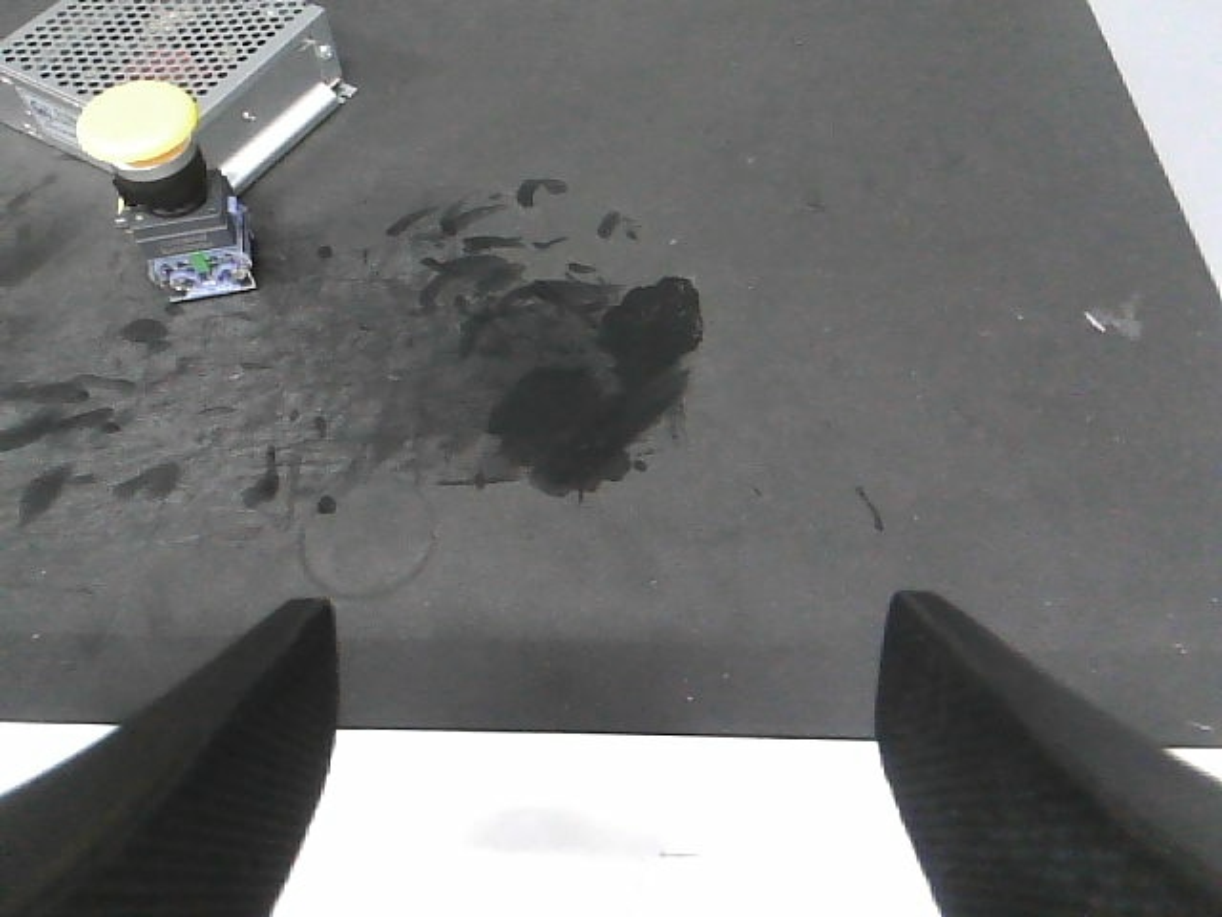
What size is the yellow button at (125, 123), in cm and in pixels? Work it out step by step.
Real size ≈ 3.7 cm
Endpoints: (79, 123), (195, 123)
Apparent size = 195 - 79 = 116 px
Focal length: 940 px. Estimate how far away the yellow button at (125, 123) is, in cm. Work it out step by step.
Depth = focal length × real size / apparent size = 940 × 3.7 / 116 = 30.0 cm
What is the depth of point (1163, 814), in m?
0.072
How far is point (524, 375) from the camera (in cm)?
35.1
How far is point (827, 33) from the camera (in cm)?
46.3
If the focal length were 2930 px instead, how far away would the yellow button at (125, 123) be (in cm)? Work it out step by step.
Depth = focal length × real size / apparent size = 2930 × 3.7 / 116 = 93.5 cm
